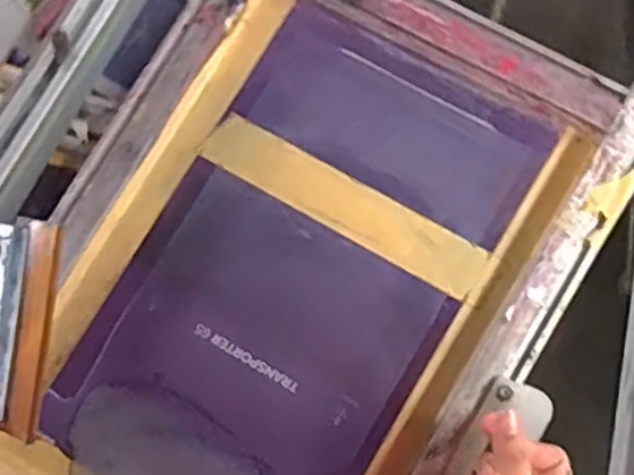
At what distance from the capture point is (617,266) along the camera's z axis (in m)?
1.09

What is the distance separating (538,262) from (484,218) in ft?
0.21

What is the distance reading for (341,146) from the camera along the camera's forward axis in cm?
62.0

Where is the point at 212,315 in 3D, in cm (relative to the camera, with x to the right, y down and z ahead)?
(-8.7, 6.7, 59.5)

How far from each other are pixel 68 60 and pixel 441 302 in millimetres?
654

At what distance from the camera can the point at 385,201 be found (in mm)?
608

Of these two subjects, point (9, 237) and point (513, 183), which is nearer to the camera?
point (9, 237)

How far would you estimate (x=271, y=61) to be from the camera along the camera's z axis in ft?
2.10

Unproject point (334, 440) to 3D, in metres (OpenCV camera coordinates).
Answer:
(0.014, 0.163, 0.557)

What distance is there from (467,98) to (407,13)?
0.283 ft

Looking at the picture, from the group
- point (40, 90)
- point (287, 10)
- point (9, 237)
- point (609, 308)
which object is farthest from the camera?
point (609, 308)

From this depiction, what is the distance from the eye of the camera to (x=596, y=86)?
0.59 meters

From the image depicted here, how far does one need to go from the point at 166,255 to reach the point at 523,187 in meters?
0.31

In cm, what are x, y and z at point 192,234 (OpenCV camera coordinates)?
(-10.6, -0.1, 61.6)

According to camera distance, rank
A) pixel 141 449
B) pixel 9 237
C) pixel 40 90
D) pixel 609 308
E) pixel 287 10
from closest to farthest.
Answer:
1. pixel 9 237
2. pixel 141 449
3. pixel 287 10
4. pixel 40 90
5. pixel 609 308

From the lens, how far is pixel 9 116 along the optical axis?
0.92m

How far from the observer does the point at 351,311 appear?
583 mm

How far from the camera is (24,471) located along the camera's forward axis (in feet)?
1.85

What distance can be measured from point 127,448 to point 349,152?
0.31 metres

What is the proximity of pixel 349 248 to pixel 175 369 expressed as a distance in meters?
0.17

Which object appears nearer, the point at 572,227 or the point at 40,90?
the point at 572,227

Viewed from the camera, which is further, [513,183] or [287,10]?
[287,10]

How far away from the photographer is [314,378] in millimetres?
572
